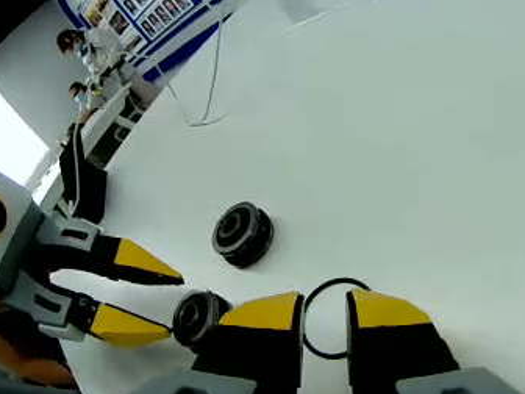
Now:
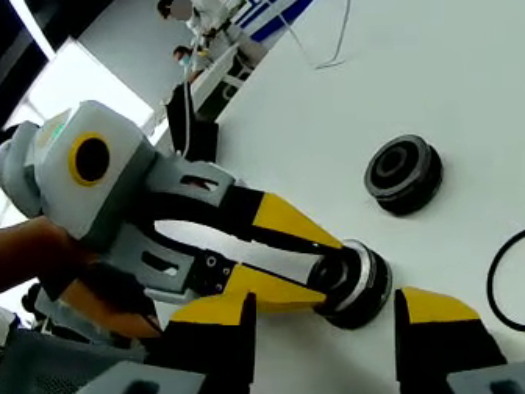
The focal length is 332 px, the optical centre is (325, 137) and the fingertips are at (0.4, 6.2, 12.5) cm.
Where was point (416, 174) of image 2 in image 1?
[248, 234]
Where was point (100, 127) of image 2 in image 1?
out of view
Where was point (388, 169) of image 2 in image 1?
[227, 231]
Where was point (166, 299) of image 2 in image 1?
[56, 333]
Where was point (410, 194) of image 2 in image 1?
[244, 251]
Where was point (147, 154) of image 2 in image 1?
[35, 213]
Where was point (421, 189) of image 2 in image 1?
[253, 247]
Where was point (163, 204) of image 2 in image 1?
[49, 253]
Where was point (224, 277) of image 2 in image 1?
[92, 314]
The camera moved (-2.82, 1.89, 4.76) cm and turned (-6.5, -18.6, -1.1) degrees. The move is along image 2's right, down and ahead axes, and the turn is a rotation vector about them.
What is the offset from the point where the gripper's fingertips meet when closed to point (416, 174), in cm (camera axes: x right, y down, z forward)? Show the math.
Same point in image 1: (248, 234)
Lens distortion: too large to triangulate
Depth ≈ 15.8 cm
Right of the camera ≈ 4.5 cm
Down from the camera ≈ 1.8 cm
From the fingertips = (right, down, depth) − fingertips = (4.5, 1.8, 15.8) − (0.4, 6.2, 12.5) = (4.1, -4.4, 3.3) cm
If I closed now, would that point be between the fingertips? no
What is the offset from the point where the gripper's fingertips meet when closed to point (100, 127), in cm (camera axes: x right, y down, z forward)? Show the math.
Same point in image 1: out of view, so can't triangulate
Depth ≈ 14.3 cm
Right of the camera ≈ -11.6 cm
Down from the camera ≈ -0.5 cm
From the fingertips = (right, down, depth) − fingertips = (-11.6, -0.5, 14.3) − (0.4, 6.2, 12.5) = (-12.0, -6.7, 1.8) cm
If I closed now, would that point be between the fingertips? no
